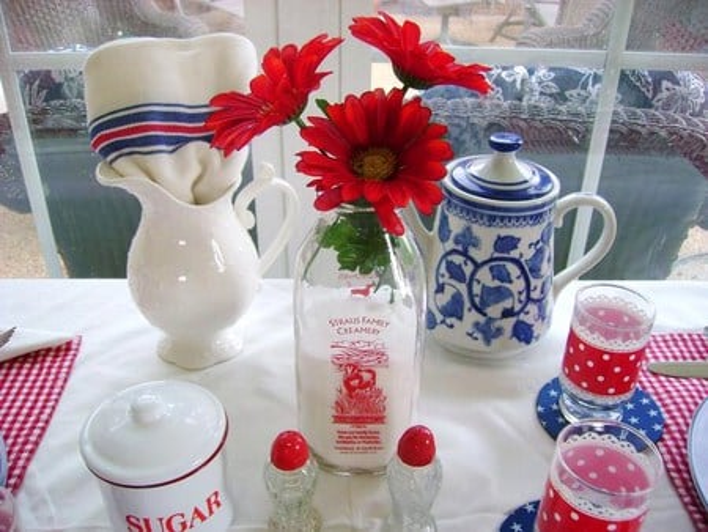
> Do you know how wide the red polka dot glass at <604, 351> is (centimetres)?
7
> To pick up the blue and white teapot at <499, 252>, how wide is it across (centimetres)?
19
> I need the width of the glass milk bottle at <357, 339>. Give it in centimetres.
10
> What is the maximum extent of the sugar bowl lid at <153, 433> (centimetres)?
11
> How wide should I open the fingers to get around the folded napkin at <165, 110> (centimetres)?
14
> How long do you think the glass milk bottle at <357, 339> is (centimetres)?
21
